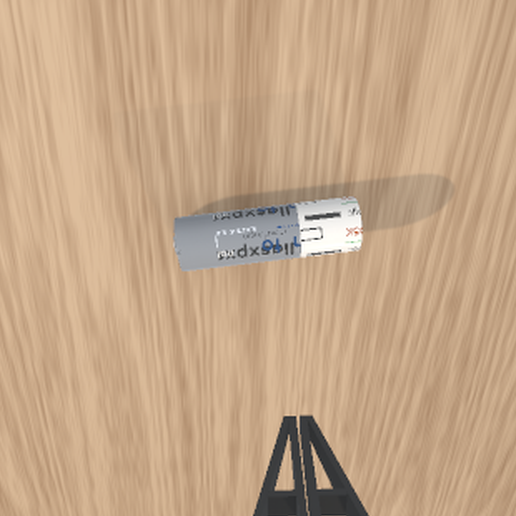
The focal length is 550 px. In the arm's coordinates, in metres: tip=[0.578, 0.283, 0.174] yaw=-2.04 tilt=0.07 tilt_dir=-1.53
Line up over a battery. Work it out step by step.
Battery: pixel (268, 233)
Where the gripper would land: (262, 256)
Error right in the picture ~ 0.003 m
Error up in the picture ~ 0.009 m
Picture right, in the arm's axes = (cos(yaw), sin(yaw)) = (cos(-2.04), sin(-2.04)) = (-0.452, -0.892)
Picture up, in the arm's axes = (-sin(yaw), cos(yaw)) = (0.892, -0.452)
Move = error right * picture right + error up * picture up = 0.003 * (-0.452, -0.892) + 0.009 * (0.892, -0.452) = (0.007, -0.007) m
Target = tip + move = (0.578, 0.283) + (0.007, -0.007) = (0.585, 0.276) m
Length of the move = sqrt(0.007**2 + (-0.007)**2) = 0.010 m
Lined up before moving (within 0.02 m)? 0.010 < 0.02, so yes
